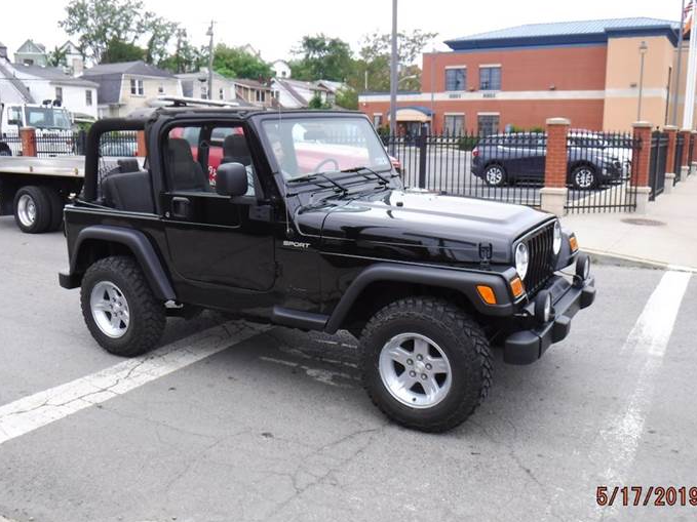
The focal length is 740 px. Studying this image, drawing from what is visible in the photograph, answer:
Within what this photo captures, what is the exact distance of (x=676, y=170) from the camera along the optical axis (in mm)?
23034

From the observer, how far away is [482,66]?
60261mm

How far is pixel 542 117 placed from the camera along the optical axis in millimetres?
57928

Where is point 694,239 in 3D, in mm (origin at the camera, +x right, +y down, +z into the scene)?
(5622, -350, 12086)

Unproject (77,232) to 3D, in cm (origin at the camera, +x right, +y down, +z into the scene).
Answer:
(-220, -23, 597)

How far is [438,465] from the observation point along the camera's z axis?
4052 mm

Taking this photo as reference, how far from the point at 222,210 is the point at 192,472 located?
186 cm

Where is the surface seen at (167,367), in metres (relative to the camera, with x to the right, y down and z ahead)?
(-1.37, 0.81, 5.60)

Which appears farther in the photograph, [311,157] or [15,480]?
[311,157]

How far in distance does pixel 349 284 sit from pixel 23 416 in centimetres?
224

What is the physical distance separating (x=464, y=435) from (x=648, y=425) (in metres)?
1.18

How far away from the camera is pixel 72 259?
602 centimetres

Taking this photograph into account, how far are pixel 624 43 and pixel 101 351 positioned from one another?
54.7 m

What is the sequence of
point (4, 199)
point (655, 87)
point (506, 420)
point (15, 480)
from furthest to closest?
point (655, 87) → point (4, 199) → point (506, 420) → point (15, 480)

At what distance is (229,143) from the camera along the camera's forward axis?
5017 millimetres

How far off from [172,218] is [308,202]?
43.5 inches

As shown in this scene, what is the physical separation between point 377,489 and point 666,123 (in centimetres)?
5636

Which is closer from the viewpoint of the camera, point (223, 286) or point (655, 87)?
point (223, 286)

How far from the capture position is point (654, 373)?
555 centimetres

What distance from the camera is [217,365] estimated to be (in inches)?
223

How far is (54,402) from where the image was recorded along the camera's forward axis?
493 cm

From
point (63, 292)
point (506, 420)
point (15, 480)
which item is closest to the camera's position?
point (15, 480)

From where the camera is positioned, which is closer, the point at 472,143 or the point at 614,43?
the point at 472,143
